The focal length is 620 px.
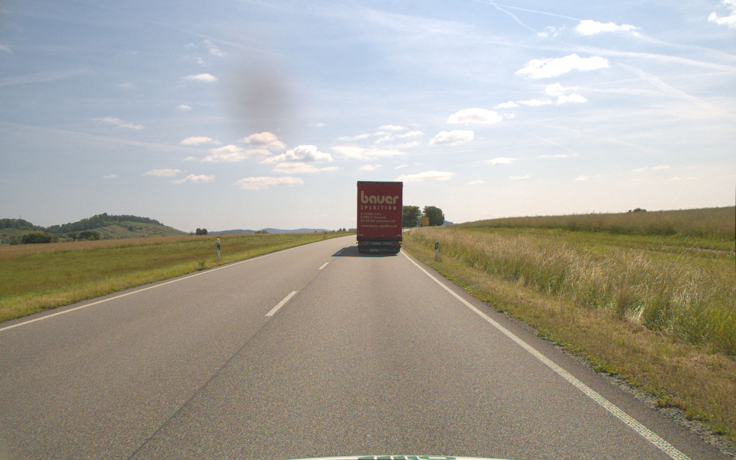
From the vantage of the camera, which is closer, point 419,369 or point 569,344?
point 419,369

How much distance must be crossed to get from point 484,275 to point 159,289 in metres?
10.2

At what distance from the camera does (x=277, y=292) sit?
14.4 m

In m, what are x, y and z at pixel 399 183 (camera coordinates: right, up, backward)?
(1.39, 2.24, -33.92)

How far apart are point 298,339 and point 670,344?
4963 millimetres

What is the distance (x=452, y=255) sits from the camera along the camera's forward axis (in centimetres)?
3232

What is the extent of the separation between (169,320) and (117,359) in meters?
3.13

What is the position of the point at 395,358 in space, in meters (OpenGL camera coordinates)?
(0.26, -1.48, -7.24)

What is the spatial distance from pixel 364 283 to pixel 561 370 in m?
10.5

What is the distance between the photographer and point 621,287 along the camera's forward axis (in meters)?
11.1

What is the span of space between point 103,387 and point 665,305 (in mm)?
8117

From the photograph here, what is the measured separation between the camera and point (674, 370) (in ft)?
22.1

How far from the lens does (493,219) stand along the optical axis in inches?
2979

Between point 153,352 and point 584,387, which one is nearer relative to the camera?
point 584,387

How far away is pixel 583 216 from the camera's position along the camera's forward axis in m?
40.8

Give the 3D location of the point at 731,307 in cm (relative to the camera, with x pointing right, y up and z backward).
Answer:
(457, -99, -790)

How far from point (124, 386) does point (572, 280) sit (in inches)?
416

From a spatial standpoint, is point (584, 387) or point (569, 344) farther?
point (569, 344)

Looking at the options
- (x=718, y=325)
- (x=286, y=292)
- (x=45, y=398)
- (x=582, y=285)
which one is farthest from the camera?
(x=286, y=292)

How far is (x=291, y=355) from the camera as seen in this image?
7320mm

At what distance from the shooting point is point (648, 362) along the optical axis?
7.08 metres

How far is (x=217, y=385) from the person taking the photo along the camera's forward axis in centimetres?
586

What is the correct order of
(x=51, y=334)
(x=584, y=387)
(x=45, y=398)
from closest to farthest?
(x=45, y=398) → (x=584, y=387) → (x=51, y=334)
